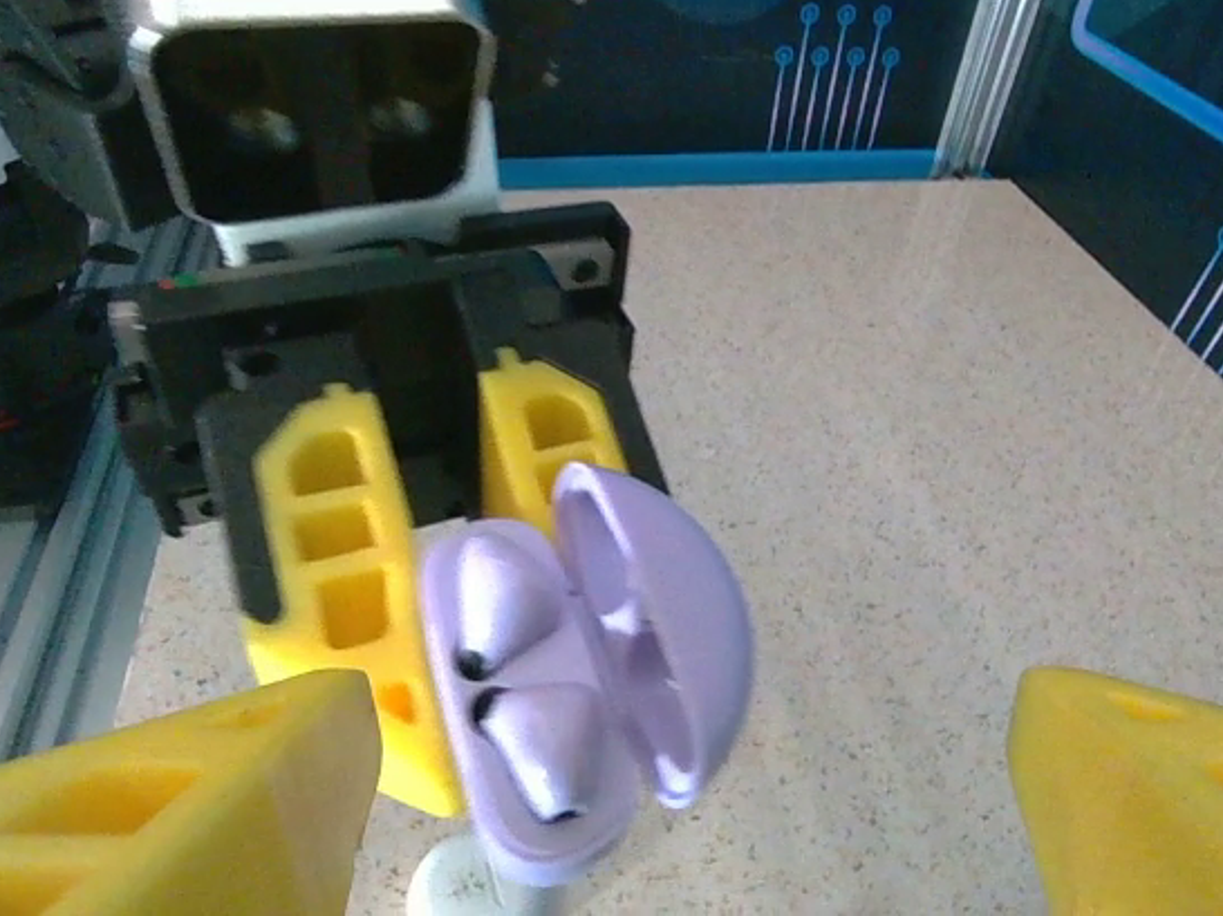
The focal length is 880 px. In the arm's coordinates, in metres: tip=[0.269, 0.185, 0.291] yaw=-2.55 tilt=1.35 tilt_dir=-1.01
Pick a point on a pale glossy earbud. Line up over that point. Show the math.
Pale glossy earbud: pixel (545, 726)
Spot straight below the gripper: (677, 780)
Gap right in the image ≈ -0.016 m
Gap up in the image ≈ 0.006 m
Image right, in the arm's axes = (cos(yaw), sin(yaw)) = (cos(-2.55), sin(-2.55)) = (-0.830, -0.558)
Image up, in the arm's axes = (-sin(yaw), cos(yaw)) = (0.558, -0.830)
Move = gap right × image right + gap up × image up = -0.016 × (-0.830, -0.558) + 0.006 × (0.558, -0.830) = (0.017, 0.004) m
Target = tip + move = (0.269, 0.185) + (0.017, 0.004) = (0.286, 0.189) m
Length of the move = √(0.017² + 0.004²) = 0.017 m
Lined up before moving (within 0.02 m)? 0.017 < 0.02, so yes
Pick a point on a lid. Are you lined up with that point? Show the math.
Lid: pixel (659, 585)
Spot straight below the gripper: (677, 780)
Gap right in the image ≈ -0.004 m
Gap up in the image ≈ 0.019 m
Image right, in the arm's axes = (cos(yaw), sin(yaw)) = (cos(-2.55), sin(-2.55)) = (-0.830, -0.558)
Image up, in the arm's axes = (-sin(yaw), cos(yaw)) = (0.558, -0.830)
Move = gap right × image right + gap up × image up = -0.004 × (-0.830, -0.558) + 0.019 × (0.558, -0.830) = (0.014, -0.014) m
Target = tip + move = (0.269, 0.185) + (0.014, -0.014) = (0.283, 0.171) m
Length of the move = √(0.014² + (-0.014)²) = 0.01980 m
Lined up (within 0.02 m)? 0.01980 < 0.02, so yes
